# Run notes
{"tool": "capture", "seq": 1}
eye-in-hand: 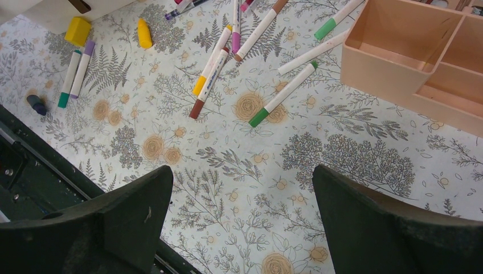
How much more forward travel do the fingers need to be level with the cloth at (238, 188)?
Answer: Roughly 8.6 cm ahead of the tips.
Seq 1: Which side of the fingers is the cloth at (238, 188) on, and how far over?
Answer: About 0.6 cm left.
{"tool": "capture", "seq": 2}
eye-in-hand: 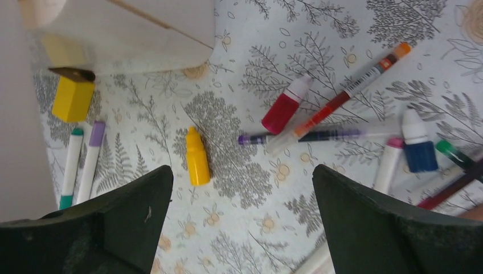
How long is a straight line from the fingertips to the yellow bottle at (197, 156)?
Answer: About 11.3 cm straight-line.
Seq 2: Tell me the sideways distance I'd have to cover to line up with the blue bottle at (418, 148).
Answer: 13.9 cm right, approximately.
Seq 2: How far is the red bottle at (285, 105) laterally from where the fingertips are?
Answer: Maybe 3.8 cm right.
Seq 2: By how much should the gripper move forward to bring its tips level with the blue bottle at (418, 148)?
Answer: The blue bottle at (418, 148): 3.7 cm.
